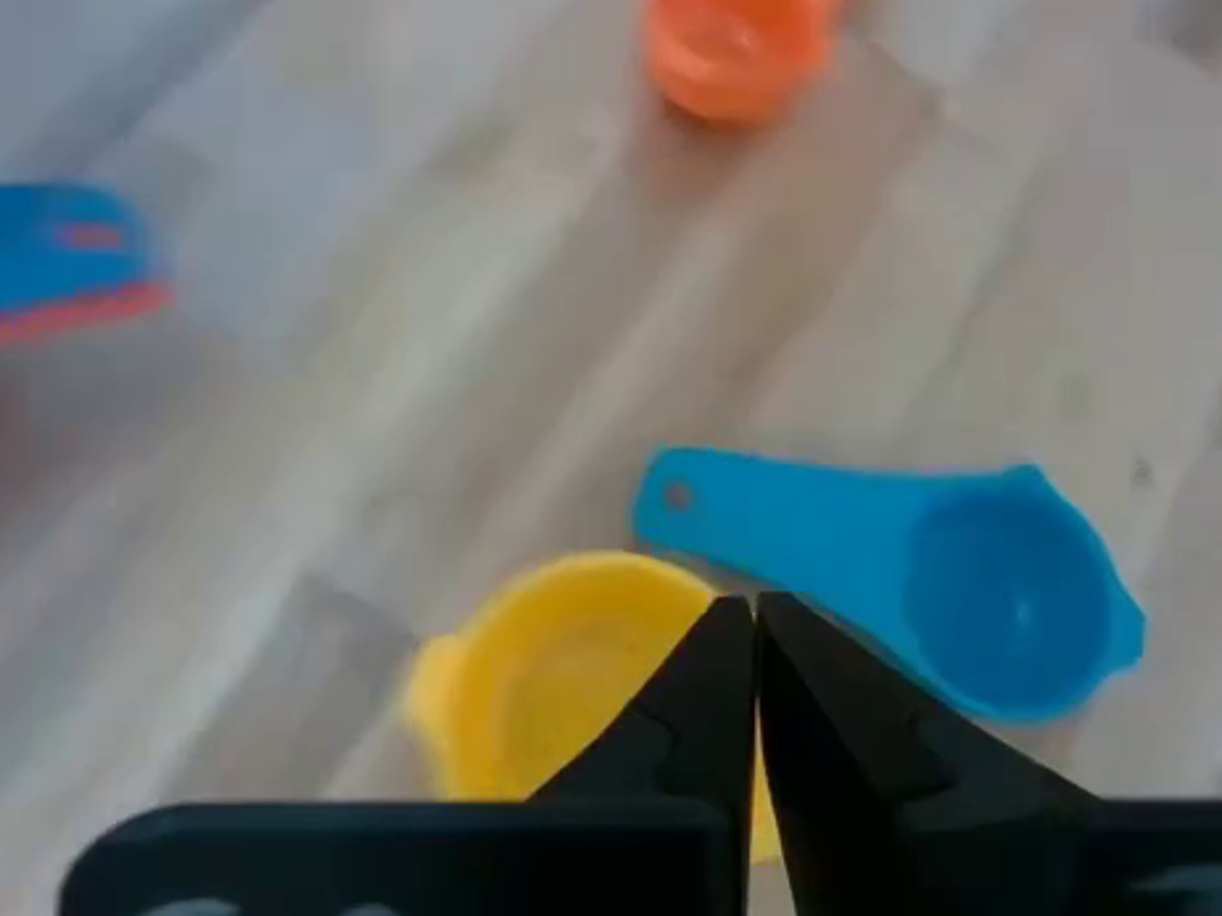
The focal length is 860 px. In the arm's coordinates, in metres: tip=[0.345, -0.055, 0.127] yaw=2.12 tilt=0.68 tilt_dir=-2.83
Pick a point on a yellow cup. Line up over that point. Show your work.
Yellow cup: at (526, 682)
Where the gripper would land: (617, 700)
Error right in the picture ≈ -0.026 m
Error up in the picture ≈ 0.004 m
Picture right, in the arm's axes = (cos(yaw), sin(yaw)) = (cos(2.12), sin(2.12)) = (-0.522, 0.853)
Picture up, in the arm's axes = (-sin(yaw), cos(yaw)) = (-0.853, -0.522)
Move = error right × picture right + error up × picture up = -0.026 × (-0.522, 0.853) + 0.004 × (-0.853, -0.522) = (0.010, -0.024) m
New position = tip + move = (0.345, -0.055) + (0.010, -0.024) = (0.355, -0.079) m
Length of the move = √(0.010² + (-0.024)²) = 0.026 m
Lined up already (within 0.02 m)? 0.026 ≥ 0.02, so no
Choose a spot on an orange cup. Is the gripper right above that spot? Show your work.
Orange cup: at (737, 51)
Where the gripper would land: (617, 700)
Error right in the picture ≈ 0.031 m
Error up in the picture ≈ 0.205 m
Picture right, in the arm's axes = (cos(yaw), sin(yaw)) = (cos(2.12), sin(2.12)) = (-0.522, 0.853)
Picture up, in the arm's axes = (-sin(yaw), cos(yaw)) = (-0.853, -0.522)
Move = error right × picture right + error up × picture up = 0.031 × (-0.522, 0.853) + 0.205 × (-0.853, -0.522) = (-0.191, -0.081) m
New position = tip + move = (0.345, -0.055) + (-0.191, -0.081) = (0.154, -0.136) m
Length of the move = √((-0.191)² + (-0.081)²) = 0.207 m
Lined up (within 0.02 m)? 0.207 ≥ 0.02, so no
